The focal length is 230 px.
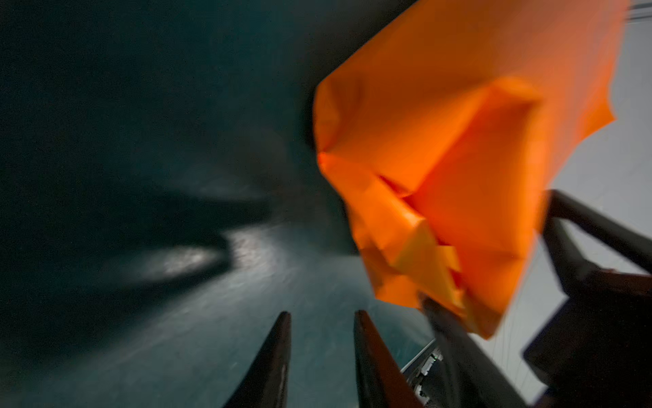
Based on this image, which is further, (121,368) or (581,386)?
(581,386)

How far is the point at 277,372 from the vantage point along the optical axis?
0.068 metres

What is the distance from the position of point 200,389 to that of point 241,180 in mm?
100

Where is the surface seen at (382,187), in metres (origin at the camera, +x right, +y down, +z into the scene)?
(0.025, -0.005, 0.095)

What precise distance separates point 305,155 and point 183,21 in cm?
6.2

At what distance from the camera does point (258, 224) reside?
0.106 metres

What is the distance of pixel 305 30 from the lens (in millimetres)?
93

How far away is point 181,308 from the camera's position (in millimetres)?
93

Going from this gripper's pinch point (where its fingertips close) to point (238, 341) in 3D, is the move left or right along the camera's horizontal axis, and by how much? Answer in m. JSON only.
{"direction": "left", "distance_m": 0.044}

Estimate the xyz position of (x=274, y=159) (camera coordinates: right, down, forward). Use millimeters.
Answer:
(-21, -16, 101)

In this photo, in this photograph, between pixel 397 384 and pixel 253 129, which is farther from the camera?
pixel 253 129

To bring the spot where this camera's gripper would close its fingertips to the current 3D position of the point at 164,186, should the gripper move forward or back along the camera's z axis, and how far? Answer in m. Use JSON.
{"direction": "back", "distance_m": 0.019}

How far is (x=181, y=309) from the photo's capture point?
9.3 cm

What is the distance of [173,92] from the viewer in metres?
0.071

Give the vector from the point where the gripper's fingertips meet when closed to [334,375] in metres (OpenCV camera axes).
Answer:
(0.010, 0.099, 0.111)

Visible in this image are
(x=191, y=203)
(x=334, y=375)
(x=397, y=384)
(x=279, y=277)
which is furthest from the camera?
(x=334, y=375)

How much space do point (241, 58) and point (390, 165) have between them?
65mm

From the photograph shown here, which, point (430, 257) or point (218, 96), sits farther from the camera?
point (430, 257)

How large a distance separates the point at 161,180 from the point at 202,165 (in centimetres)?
1.4

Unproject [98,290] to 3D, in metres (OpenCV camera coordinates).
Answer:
(-0.072, 0.028, 0.073)

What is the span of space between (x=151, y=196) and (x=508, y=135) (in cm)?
11.8

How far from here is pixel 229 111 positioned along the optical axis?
8.3 cm

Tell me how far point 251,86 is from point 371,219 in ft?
0.236

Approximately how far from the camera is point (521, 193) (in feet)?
0.262

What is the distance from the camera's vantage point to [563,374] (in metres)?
0.137

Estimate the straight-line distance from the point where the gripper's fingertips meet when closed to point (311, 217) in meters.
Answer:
0.052

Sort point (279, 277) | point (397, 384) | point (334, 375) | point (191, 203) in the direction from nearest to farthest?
1. point (397, 384)
2. point (191, 203)
3. point (279, 277)
4. point (334, 375)
